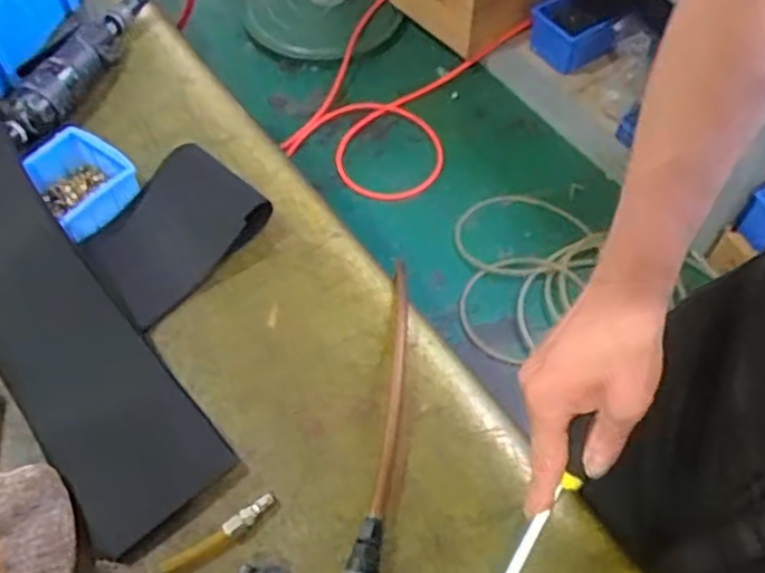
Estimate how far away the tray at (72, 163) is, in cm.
67.9
